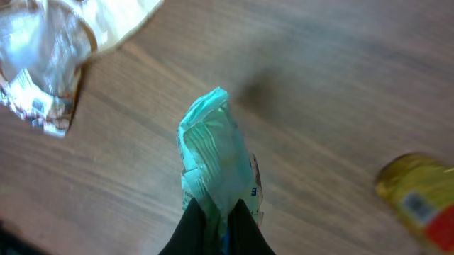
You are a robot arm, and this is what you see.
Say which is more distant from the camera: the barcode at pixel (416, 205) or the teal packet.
My answer is the barcode.
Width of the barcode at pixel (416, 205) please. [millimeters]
About 16 millimetres, judging by the image.
